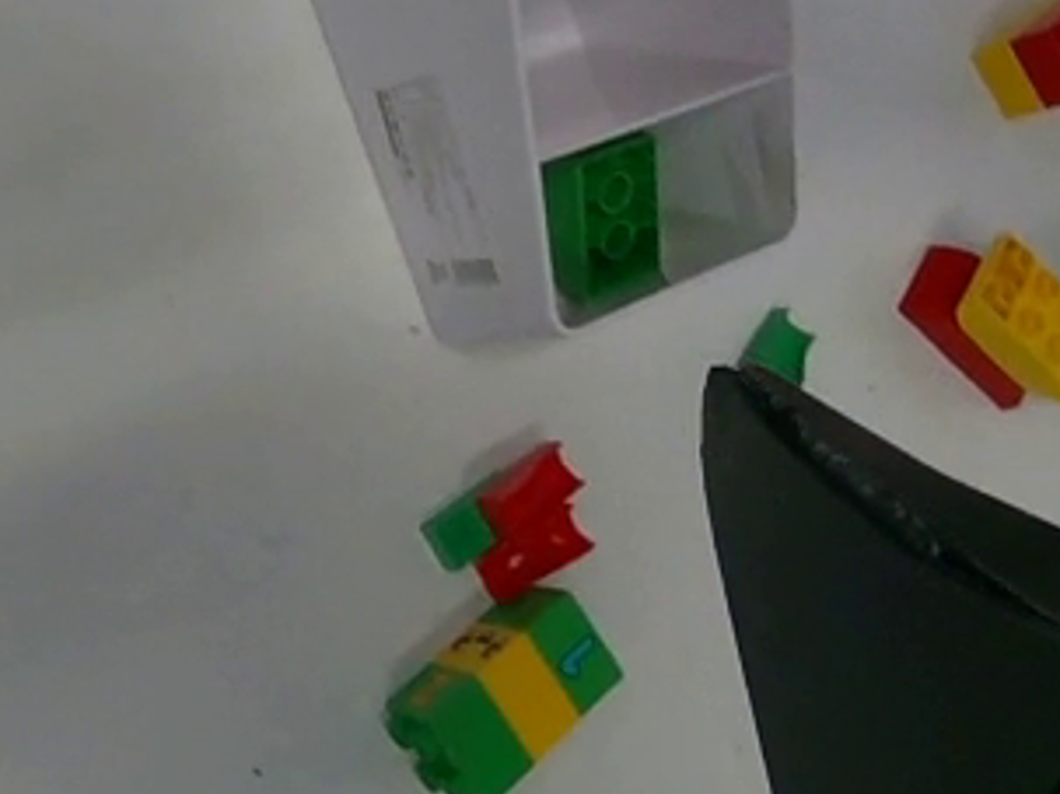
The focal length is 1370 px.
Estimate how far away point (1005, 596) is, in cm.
8.5
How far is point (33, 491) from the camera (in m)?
0.375
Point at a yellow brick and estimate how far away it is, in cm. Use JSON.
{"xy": [1026, 320], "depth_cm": 48.3}
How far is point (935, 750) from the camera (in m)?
0.090
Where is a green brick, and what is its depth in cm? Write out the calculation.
Location: (599, 194)
Endpoints: (597, 149), (615, 298)
Apparent span = √((615 - 597)² + (298 - 149)²) = 150 px
Physical span ≈ 4.8 cm
Distance from the camera = focal length · physical span / apparent span = 1370 · 4.8 / 150 = 43.8 cm
